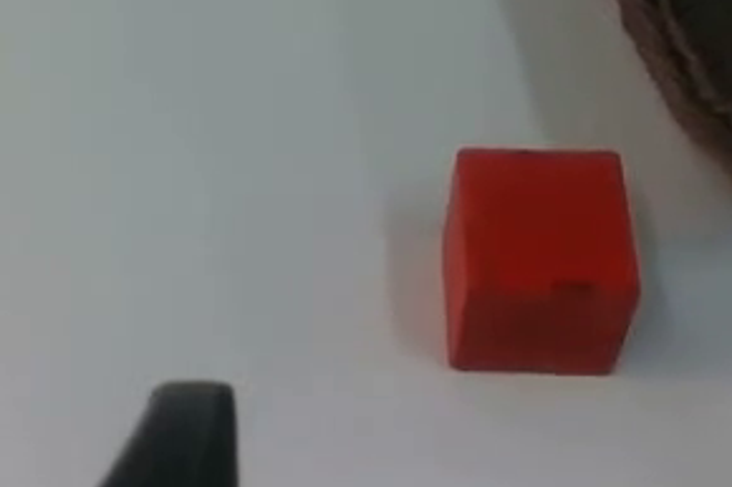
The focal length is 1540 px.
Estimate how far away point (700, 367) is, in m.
0.471
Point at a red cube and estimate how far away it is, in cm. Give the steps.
Position in the image: (546, 258)
Endpoints: (541, 150), (541, 372)
Apparent size = 372 - 150 = 222 px
Physical size ≈ 6.6 cm
Depth = focal length * physical size / apparent size = 1540 * 6.6 / 222 = 45.8 cm
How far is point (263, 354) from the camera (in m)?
0.469
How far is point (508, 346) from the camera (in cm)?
45.5
